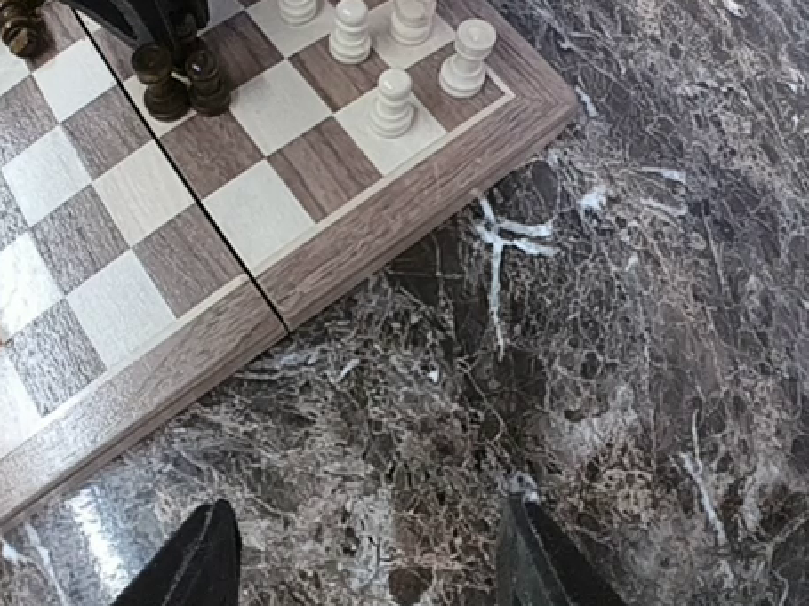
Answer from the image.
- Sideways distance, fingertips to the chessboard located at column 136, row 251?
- left 80mm
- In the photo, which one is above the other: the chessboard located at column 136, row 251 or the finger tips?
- the chessboard located at column 136, row 251
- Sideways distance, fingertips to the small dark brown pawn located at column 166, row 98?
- left 72mm
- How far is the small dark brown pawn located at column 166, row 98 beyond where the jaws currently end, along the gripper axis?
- 143mm
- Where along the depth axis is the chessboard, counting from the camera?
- 200mm
